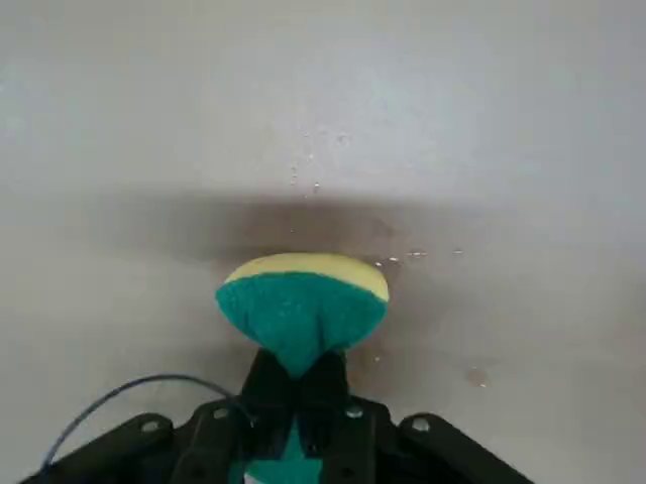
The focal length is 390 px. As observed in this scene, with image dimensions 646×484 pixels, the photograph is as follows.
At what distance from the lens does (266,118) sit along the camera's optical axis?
171mm

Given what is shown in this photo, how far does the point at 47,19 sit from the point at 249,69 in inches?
3.52

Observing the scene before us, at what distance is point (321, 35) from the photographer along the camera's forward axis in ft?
0.539

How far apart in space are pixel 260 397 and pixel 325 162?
0.338 ft

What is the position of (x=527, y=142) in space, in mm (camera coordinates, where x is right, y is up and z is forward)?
(88, 45, 169)

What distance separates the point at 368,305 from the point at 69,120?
156 millimetres

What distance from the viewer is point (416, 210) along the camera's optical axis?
6.92 inches

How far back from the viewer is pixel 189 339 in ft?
0.626

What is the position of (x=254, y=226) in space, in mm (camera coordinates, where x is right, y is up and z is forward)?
(-33, 9, 180)

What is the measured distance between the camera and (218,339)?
190mm

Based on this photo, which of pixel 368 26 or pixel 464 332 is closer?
pixel 368 26

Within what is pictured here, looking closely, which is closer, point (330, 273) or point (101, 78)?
point (330, 273)

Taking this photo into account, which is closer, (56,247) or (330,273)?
(330,273)

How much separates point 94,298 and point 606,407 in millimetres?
256

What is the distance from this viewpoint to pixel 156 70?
16.9 cm

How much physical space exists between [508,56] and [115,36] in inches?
6.63

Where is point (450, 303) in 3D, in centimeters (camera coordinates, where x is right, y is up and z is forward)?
(5.8, -2.7, 18.3)

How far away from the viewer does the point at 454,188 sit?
17.3cm

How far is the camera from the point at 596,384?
0.187 metres

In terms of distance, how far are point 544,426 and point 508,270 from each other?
0.273 feet

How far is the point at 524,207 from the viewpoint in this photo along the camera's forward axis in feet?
0.570
